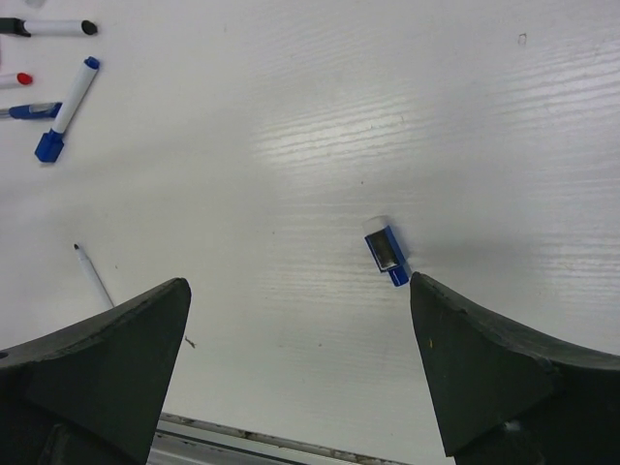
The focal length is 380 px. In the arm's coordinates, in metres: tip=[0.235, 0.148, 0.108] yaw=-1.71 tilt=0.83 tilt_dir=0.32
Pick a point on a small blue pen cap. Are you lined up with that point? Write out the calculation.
Small blue pen cap: at (380, 237)
Going straight down, the gripper lands at: (366, 247)
Error right in the picture ≈ 0.012 m
Error up in the picture ≈ 0.009 m
Picture right, in the arm's axes = (cos(yaw), sin(yaw)) = (cos(-1.71), sin(-1.71)) = (-0.139, -0.990)
Picture up, in the arm's axes = (-sin(yaw), cos(yaw)) = (0.990, -0.139)
Move = error right × picture right + error up × picture up = 0.012 × (-0.139, -0.990) + 0.009 × (0.990, -0.139) = (0.007, -0.013) m
Target = tip + move = (0.235, 0.148) + (0.007, -0.013) = (0.242, 0.135) m
Distance to move = √(0.007² + (-0.013)²) = 0.015 m
Lined up (within 0.02 m)? 0.015 < 0.02, so yes
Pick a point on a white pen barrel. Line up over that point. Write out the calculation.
White pen barrel: at (82, 81)
Going straight down, the gripper lands at: (366, 247)
Error right in the picture ≈ -0.218 m
Error up in the picture ≈ 0.116 m
Picture right, in the arm's axes = (cos(yaw), sin(yaw)) = (cos(-1.71), sin(-1.71)) = (-0.139, -0.990)
Picture up, in the arm's axes = (-sin(yaw), cos(yaw)) = (0.990, -0.139)
Move = error right × picture right + error up × picture up = -0.218 × (-0.139, -0.990) + 0.116 × (0.990, -0.139) = (0.145, 0.200) m
Target = tip + move = (0.235, 0.148) + (0.145, 0.200) = (0.380, 0.348) m
Distance to move = √(0.145² + 0.200²) = 0.247 m
Lined up before moving (within 0.02 m)? 0.247 ≥ 0.02, so no
